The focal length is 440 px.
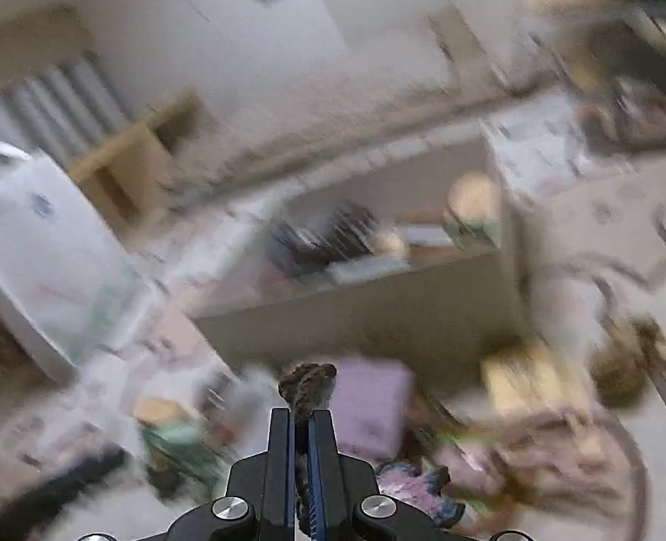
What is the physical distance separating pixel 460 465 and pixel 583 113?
1.707 feet

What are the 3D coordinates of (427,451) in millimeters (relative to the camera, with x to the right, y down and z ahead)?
(70, 128, 287)

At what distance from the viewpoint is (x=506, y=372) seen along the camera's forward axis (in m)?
0.299

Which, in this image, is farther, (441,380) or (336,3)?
(336,3)

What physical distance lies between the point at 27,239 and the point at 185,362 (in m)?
0.364

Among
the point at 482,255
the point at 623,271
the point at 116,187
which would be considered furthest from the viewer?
the point at 116,187

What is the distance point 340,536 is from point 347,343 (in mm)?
303

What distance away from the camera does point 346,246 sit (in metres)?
0.524

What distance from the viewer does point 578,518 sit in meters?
0.202

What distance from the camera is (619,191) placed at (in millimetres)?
447

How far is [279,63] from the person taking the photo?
136.7 centimetres

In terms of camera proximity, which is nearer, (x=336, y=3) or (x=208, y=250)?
(x=208, y=250)

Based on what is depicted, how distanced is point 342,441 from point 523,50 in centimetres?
87.7

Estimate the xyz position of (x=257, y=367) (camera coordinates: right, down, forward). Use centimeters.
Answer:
(-7.3, 9.4, 41.0)

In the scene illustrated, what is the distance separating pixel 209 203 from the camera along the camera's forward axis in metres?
1.158

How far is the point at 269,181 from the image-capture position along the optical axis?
109.3 cm

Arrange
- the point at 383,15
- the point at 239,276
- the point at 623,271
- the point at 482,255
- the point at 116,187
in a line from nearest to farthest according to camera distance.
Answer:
1. the point at 482,255
2. the point at 623,271
3. the point at 239,276
4. the point at 383,15
5. the point at 116,187

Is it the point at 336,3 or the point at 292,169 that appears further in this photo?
the point at 336,3

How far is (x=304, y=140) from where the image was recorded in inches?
40.42

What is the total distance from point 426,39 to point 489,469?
3.609 ft

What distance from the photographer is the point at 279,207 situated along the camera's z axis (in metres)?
0.617

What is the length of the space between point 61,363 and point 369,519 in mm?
754

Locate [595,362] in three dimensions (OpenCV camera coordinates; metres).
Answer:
(0.183, 0.059, 0.259)
